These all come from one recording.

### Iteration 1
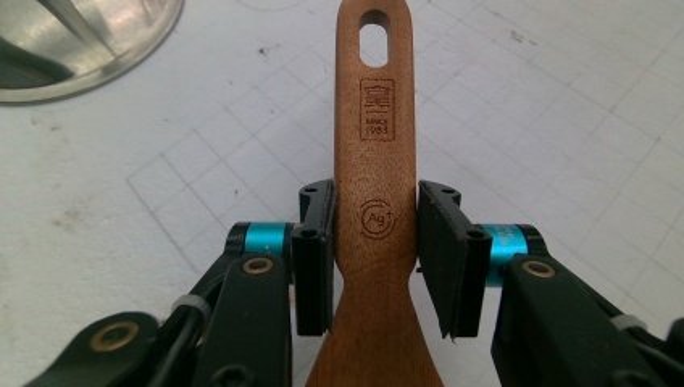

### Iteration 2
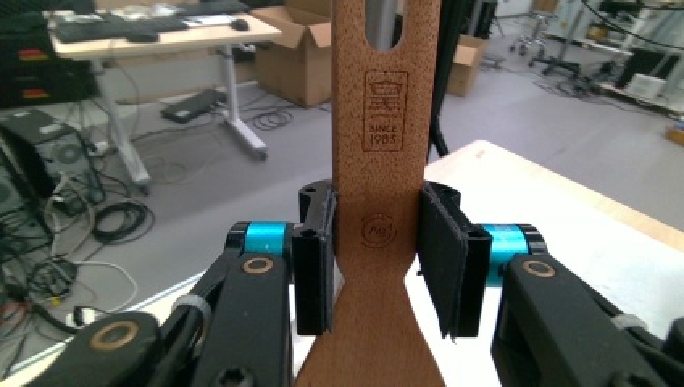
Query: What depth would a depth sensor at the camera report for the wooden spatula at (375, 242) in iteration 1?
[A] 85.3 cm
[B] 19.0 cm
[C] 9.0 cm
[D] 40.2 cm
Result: C

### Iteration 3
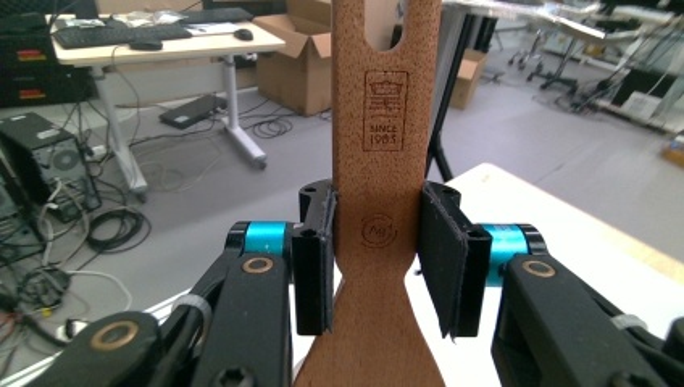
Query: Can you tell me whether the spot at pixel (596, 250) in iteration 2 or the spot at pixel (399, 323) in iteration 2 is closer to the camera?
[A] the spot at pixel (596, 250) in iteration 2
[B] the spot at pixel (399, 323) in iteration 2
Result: B

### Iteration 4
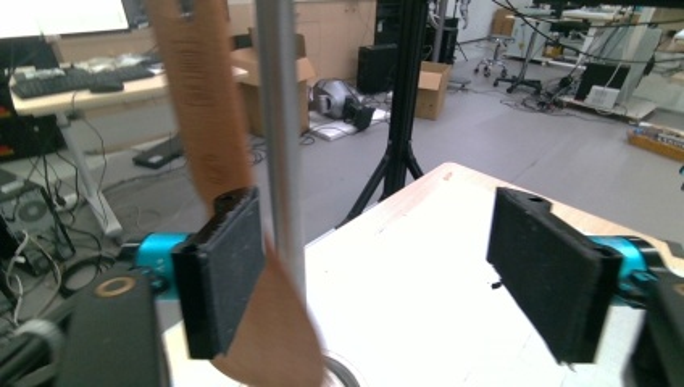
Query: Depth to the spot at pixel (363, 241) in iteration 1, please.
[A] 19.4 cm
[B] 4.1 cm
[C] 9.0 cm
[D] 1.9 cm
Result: C
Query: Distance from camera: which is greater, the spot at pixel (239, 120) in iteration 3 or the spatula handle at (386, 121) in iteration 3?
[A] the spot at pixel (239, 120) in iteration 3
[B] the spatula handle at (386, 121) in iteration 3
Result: A

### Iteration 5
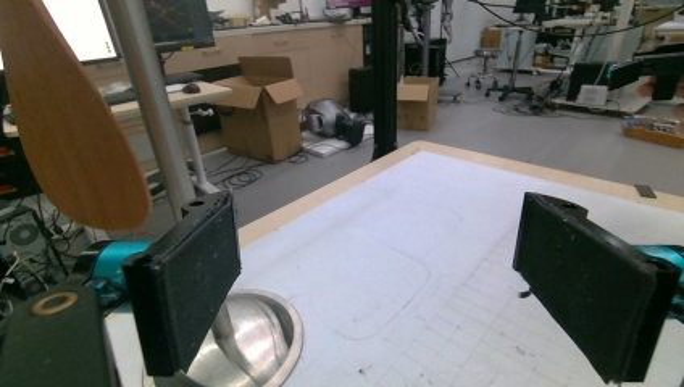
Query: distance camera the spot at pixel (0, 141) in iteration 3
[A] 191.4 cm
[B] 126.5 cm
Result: B
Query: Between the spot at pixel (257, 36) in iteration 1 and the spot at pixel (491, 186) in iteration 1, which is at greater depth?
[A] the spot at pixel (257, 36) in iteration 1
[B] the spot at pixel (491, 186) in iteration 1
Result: A
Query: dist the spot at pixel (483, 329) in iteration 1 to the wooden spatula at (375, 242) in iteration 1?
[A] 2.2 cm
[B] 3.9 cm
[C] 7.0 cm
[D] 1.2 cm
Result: C
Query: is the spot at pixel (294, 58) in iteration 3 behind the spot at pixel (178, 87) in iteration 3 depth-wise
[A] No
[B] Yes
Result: B
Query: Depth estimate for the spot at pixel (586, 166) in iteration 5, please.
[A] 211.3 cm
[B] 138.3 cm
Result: A
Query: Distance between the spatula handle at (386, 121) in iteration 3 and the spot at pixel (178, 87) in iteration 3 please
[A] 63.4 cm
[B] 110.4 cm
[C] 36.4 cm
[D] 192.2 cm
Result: D
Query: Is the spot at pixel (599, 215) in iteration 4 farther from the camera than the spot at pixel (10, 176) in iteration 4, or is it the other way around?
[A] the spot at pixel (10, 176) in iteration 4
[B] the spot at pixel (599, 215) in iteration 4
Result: B
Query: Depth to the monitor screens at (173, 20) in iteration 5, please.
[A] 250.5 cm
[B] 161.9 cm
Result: B
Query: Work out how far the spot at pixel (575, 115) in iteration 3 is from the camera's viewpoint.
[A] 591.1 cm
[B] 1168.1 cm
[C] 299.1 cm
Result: C
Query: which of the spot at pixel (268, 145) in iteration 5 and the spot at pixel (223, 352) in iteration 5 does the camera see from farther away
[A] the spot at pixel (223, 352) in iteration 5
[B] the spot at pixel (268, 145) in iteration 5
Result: B
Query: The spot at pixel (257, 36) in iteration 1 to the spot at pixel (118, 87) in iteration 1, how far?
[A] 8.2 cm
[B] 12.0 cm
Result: A
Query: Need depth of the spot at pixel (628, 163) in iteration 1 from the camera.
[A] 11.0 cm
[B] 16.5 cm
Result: B
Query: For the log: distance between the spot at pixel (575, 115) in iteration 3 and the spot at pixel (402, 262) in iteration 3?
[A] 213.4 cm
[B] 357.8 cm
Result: B
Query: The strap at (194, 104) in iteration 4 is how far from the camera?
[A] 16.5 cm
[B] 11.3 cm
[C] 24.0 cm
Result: B
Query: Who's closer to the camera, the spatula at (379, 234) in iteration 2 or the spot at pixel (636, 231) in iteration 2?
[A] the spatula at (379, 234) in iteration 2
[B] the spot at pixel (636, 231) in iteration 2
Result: A
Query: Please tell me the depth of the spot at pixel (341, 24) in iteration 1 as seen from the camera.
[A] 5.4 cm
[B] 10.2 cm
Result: B
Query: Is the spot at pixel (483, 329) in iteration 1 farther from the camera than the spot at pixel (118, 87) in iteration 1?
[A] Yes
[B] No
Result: B
